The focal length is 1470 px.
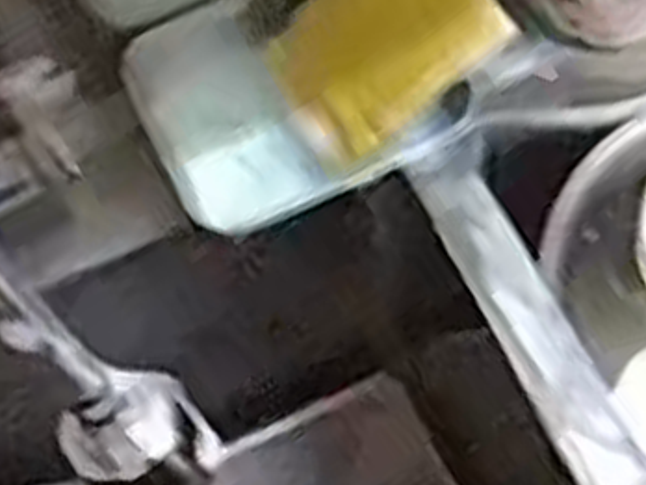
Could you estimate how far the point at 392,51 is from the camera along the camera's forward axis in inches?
24.48

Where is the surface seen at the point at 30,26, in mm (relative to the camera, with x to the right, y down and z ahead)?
(-130, -96, 656)

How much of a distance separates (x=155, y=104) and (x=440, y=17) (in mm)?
136

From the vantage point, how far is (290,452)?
0.854m

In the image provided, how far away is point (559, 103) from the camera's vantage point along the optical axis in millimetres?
791

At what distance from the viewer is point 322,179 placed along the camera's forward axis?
2.115ft

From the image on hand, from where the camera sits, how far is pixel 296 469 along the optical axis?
85.6 centimetres

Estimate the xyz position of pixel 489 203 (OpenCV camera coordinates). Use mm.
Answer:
(72, -17, 641)

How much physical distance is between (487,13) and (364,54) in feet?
0.182

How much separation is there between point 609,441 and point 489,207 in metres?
0.113

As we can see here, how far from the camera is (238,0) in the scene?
2.139 feet

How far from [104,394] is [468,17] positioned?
0.234m

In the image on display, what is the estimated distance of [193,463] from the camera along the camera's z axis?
52.9 cm

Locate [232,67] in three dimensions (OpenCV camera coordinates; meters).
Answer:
(-0.041, -0.080, 0.671)

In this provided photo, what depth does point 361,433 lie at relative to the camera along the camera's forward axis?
859mm

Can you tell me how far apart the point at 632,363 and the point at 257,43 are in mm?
287

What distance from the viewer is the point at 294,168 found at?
64.9 centimetres

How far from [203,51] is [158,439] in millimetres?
224
